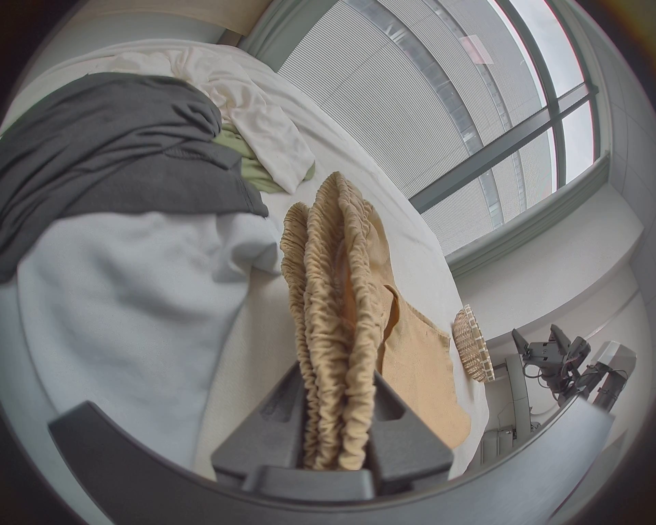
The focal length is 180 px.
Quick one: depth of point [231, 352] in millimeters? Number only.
101
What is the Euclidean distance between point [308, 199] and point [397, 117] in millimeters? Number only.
1183
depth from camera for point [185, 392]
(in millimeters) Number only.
65
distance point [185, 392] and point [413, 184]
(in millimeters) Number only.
1626
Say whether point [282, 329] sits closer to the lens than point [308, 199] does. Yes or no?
yes
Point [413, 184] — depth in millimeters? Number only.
1295
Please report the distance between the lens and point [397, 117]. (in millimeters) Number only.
905
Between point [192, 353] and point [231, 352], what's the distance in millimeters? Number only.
28
